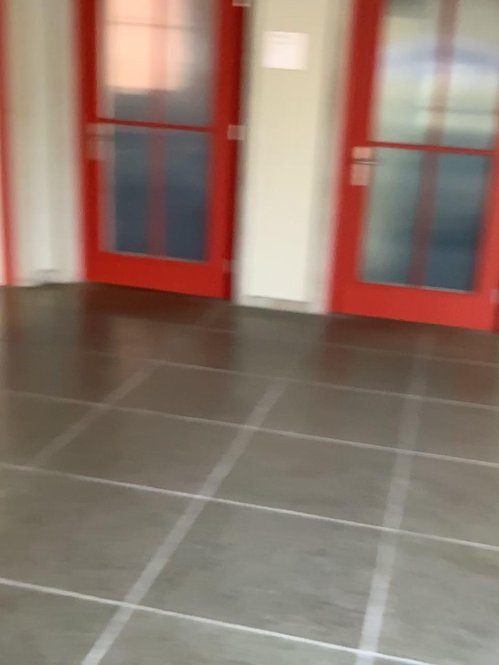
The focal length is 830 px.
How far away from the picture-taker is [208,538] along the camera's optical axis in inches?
107

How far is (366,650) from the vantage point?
2.21 meters

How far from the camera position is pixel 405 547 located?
8.98 feet

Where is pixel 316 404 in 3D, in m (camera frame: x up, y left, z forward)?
(-0.34, -0.32, 3.90)

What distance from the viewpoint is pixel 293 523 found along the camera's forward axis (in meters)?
2.85

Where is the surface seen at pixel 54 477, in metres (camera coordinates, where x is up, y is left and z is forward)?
(-0.54, 0.72, 3.08)

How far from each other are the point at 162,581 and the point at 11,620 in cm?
44

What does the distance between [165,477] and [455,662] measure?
1333 mm

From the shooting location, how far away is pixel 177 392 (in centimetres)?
395

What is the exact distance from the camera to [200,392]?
396 cm

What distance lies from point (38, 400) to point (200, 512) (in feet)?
4.03

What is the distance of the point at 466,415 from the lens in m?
3.88

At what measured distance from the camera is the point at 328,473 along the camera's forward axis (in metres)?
3.23

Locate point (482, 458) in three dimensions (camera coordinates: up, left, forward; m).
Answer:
(-0.53, -0.98, 3.44)

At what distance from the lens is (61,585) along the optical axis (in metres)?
2.43
